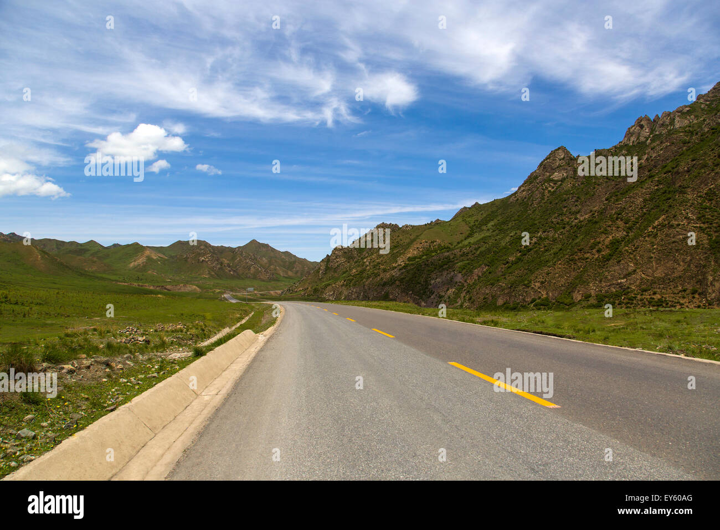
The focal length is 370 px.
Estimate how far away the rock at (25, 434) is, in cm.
548.4
